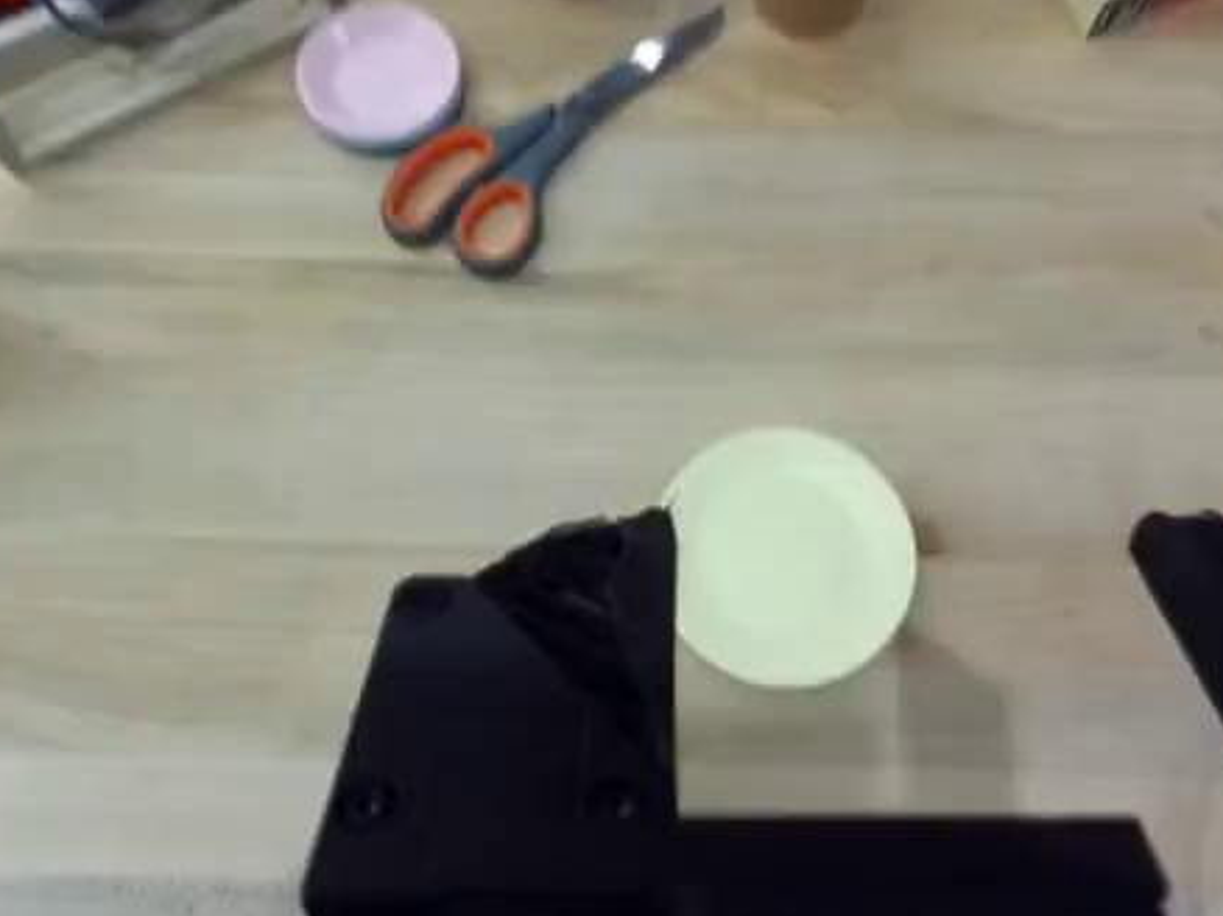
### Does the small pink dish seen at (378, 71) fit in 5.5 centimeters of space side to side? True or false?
False.

